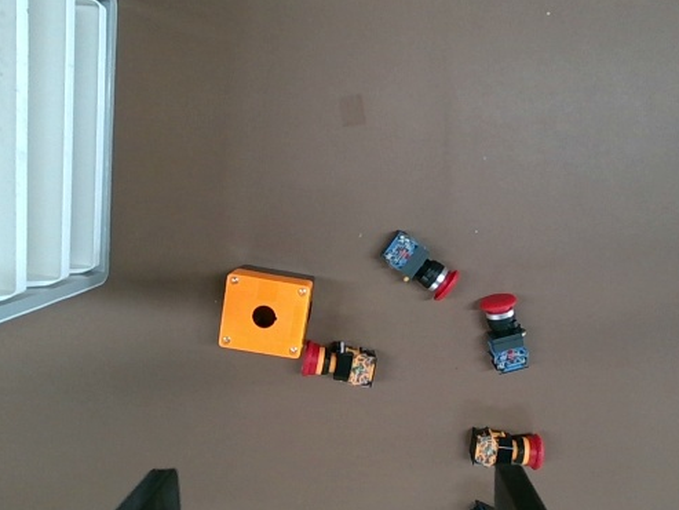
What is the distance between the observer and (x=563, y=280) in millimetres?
552

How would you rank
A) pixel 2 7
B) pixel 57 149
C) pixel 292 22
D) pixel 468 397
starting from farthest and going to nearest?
pixel 468 397 > pixel 292 22 > pixel 57 149 > pixel 2 7

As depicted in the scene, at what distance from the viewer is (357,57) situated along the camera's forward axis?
53.0 cm

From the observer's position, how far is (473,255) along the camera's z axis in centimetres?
55.1

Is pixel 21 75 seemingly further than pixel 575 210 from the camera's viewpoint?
No

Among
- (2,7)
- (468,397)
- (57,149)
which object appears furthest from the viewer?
(468,397)

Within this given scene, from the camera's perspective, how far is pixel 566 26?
52.0cm

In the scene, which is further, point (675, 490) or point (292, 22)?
point (675, 490)

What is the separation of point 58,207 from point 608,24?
0.540 meters

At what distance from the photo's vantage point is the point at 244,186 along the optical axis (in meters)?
0.550

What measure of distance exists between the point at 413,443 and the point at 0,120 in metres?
0.479

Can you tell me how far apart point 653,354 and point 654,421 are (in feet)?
0.257

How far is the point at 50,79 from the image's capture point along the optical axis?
0.454 m

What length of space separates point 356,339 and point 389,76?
0.270 metres

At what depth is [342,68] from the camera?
0.532 m

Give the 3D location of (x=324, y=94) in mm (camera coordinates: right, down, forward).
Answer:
(-14, -158, 536)

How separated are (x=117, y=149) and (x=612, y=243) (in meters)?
0.517

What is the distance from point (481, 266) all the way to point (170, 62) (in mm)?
372

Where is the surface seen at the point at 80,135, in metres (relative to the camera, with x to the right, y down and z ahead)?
(-0.235, -0.108, 0.504)

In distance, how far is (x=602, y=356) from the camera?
1.841 feet

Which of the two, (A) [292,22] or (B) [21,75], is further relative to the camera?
(A) [292,22]

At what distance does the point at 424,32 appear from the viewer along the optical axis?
526 mm

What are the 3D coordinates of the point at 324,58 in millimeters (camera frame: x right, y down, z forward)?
(-14, -192, 532)
